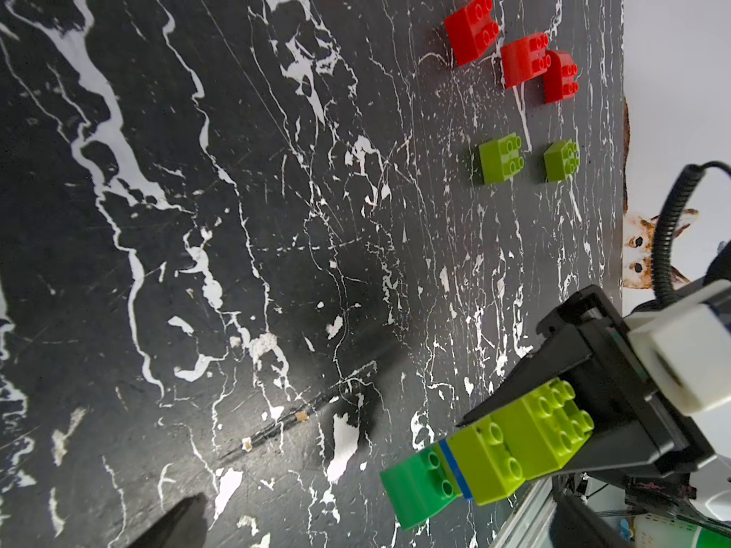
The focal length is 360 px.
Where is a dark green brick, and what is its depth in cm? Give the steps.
Pixel: (419, 489)
Edges: (391, 501), (445, 474)
Size in the image = √((445 - 391)² + (501 - 474)²) = 60 px
Physical size ≈ 3.1 cm
Distance from the camera = focal length · physical size / size in the image = 360 · 3.1 / 60 = 18.6 cm
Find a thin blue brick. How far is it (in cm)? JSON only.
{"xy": [462, 484], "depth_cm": 17.3}
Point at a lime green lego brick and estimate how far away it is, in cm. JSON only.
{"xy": [547, 421], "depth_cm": 16.6}
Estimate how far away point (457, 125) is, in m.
0.282
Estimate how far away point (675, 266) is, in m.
0.652
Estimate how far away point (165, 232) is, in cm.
15.3
